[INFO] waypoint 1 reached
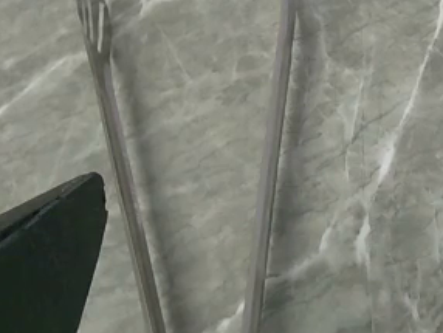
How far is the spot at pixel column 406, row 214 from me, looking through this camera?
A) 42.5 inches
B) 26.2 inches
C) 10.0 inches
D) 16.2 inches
C
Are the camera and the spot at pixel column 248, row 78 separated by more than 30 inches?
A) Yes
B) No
B
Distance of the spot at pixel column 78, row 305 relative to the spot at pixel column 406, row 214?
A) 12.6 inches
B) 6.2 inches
B
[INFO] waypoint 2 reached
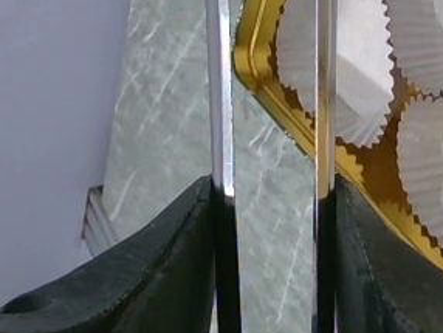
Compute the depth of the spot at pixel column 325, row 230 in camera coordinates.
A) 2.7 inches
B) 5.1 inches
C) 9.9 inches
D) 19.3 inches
B
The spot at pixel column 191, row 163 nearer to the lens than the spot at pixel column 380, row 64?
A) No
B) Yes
A
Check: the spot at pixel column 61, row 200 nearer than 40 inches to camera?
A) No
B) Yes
B
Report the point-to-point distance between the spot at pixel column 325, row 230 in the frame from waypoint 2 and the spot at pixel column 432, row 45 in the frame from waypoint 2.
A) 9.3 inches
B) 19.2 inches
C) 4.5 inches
C
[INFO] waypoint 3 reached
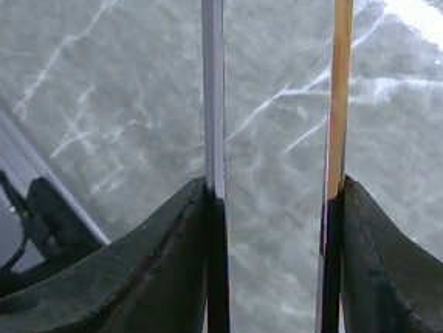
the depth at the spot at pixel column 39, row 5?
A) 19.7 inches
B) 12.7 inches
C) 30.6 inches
A
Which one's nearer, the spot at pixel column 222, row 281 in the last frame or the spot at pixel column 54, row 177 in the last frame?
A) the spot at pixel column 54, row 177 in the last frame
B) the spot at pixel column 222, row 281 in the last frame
B
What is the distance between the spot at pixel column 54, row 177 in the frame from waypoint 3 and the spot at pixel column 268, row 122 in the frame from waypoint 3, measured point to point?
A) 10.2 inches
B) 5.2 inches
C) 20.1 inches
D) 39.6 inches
A
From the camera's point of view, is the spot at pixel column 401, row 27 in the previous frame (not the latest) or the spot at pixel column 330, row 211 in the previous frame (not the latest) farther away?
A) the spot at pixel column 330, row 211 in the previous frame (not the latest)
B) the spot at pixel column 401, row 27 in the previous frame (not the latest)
B
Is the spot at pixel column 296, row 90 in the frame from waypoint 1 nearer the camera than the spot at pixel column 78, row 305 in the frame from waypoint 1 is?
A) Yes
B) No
B
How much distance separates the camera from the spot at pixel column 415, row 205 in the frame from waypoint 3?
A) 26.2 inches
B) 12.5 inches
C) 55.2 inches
B
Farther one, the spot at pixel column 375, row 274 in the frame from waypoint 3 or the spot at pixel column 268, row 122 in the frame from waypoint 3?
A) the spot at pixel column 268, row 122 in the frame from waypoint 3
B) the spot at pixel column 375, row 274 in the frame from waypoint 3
A
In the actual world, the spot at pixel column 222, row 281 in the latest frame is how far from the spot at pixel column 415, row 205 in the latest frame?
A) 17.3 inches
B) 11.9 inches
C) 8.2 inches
C
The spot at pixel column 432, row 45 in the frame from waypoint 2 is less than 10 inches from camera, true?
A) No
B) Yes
B
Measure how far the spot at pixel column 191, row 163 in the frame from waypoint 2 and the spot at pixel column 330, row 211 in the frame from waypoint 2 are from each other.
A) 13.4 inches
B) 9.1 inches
A
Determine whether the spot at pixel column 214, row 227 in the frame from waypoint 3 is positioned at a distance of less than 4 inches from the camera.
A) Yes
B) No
B
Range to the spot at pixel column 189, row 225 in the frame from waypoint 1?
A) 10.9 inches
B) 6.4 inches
A
